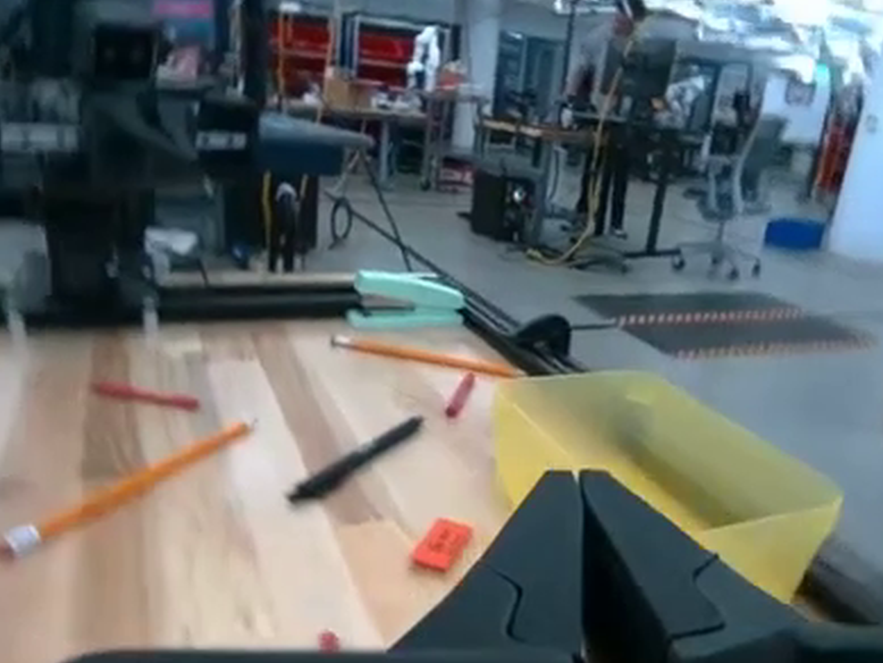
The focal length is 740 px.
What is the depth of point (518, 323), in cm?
75.7
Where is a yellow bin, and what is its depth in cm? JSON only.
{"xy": [609, 421], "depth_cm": 53.3}
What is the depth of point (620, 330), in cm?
363.3
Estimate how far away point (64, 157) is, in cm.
49.4
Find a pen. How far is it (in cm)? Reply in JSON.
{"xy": [337, 471], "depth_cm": 47.2}
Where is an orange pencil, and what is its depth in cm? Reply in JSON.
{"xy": [23, 536], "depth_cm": 37.3}
